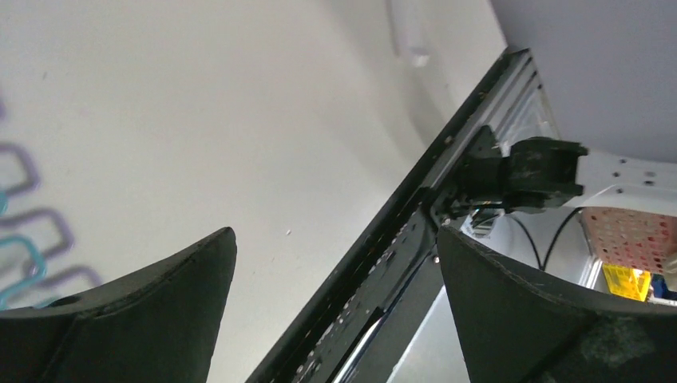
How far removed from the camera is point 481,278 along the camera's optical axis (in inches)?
4.09

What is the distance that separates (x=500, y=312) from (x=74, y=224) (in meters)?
0.281

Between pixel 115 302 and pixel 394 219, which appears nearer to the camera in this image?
pixel 115 302

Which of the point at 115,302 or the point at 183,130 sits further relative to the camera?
the point at 183,130

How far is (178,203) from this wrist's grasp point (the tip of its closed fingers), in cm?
19.3

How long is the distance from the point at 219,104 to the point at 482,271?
0.274 m

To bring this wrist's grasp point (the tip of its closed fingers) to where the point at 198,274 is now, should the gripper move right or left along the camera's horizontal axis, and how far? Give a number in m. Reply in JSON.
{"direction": "left", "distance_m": 0.044}

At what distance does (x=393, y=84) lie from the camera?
435 mm

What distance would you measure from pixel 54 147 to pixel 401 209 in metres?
0.361

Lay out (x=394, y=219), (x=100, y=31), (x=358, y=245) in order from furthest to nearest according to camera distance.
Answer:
(x=394, y=219), (x=358, y=245), (x=100, y=31)

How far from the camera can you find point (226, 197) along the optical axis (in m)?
0.311

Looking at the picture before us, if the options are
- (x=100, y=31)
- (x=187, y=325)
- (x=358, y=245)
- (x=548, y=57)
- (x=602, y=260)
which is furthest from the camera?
(x=602, y=260)

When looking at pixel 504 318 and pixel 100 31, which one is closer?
pixel 504 318

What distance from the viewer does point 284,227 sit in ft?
1.134

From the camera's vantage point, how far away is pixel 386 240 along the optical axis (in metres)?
0.432

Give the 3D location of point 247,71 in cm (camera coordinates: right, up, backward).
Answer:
(-8.8, 11.4, -32.1)

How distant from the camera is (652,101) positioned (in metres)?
0.573

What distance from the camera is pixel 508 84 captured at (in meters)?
0.597

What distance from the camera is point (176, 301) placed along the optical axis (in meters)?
0.094

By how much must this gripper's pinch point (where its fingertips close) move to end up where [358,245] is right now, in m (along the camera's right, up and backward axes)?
(0.023, -0.045, -0.259)

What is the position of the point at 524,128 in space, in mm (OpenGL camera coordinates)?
(338, 118, -627)

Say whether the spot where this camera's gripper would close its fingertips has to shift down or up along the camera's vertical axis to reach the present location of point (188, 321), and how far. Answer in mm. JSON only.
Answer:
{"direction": "down", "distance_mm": 21}

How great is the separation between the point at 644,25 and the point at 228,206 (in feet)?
2.135

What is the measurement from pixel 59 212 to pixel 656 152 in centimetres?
87.4

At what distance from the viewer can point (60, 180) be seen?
0.790ft

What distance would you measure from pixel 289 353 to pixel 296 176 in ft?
0.603

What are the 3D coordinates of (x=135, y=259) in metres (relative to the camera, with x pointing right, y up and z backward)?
(-0.162, -0.053, -0.268)
